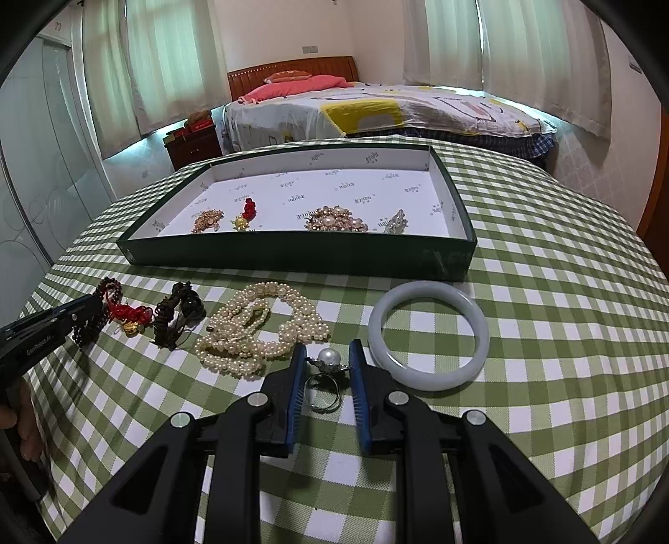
[INFO] depth at the surface at <279, 427>: 0.07 metres.
[INFO] nearer of the surface at <244, 315> and the surface at <298, 270>: The surface at <244, 315>.
[INFO] distance camera to the surface at <182, 416>: 0.06 metres.
[INFO] Euclidean distance the surface at <244, 315> to the surface at <182, 416>: 0.10 metres.
[INFO] the surface at <298, 270> to the surface at <192, 282> dist: 0.09 metres.
